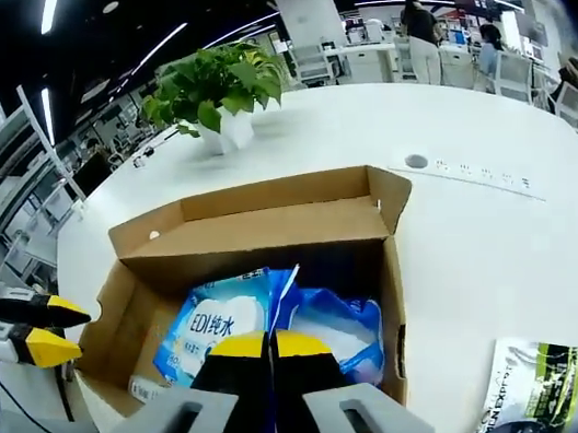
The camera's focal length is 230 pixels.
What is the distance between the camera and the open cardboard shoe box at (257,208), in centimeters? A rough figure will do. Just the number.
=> 34
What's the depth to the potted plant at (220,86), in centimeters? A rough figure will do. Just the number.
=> 45
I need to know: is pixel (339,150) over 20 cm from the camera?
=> yes
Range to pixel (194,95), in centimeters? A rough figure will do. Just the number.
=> 43
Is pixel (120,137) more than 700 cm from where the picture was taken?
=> no
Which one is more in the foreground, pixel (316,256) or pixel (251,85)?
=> pixel (316,256)
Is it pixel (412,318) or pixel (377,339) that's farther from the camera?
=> pixel (412,318)
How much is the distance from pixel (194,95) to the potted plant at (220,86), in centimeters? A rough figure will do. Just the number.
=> 6
